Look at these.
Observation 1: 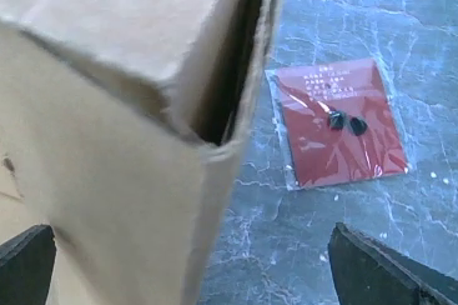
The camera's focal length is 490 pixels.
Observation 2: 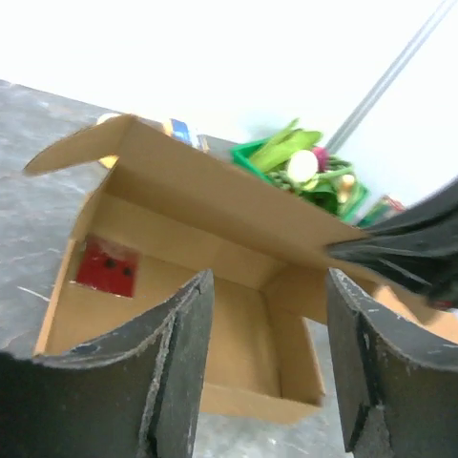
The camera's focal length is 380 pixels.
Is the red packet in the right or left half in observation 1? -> right
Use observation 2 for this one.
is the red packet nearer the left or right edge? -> left
